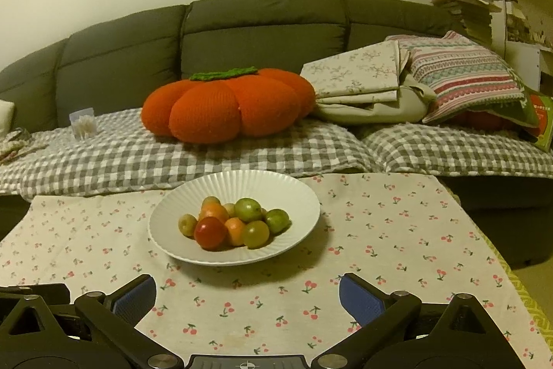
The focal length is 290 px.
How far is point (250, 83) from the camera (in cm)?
49.0
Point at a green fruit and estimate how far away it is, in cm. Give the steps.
Pixel: (246, 209)
Opposite edges: (235, 212), (260, 207)
Apparent span = sqrt((260 - 235)**2 + (212 - 207)**2) = 25 px
Real span ~ 3.0 cm
Depth = focal length * real span / apparent span = 290 * 3.0 / 25 = 34.8 cm
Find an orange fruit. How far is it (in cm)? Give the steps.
Pixel: (233, 225)
Opposite edges: (233, 217), (240, 245)
Apparent span = sqrt((240 - 233)**2 + (245 - 217)**2) = 29 px
Real span ~ 3.3 cm
Depth = focal length * real span / apparent span = 290 * 3.3 / 29 = 33.0 cm
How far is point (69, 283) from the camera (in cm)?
31.2
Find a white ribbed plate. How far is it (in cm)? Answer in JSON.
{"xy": [274, 189], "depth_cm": 41.2}
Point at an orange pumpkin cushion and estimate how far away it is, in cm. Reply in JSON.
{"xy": [251, 102], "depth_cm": 46.8}
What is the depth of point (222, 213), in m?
0.35
